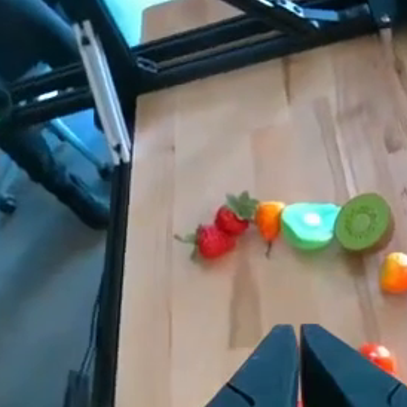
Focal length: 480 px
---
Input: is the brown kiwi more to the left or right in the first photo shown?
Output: Right
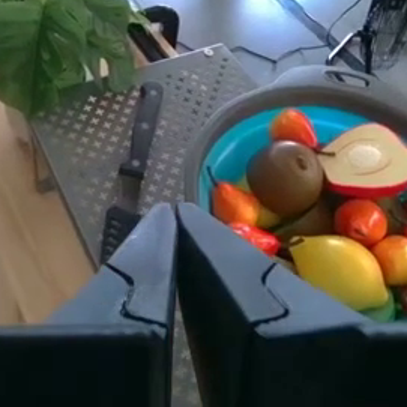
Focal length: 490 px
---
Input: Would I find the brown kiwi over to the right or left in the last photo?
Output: Right
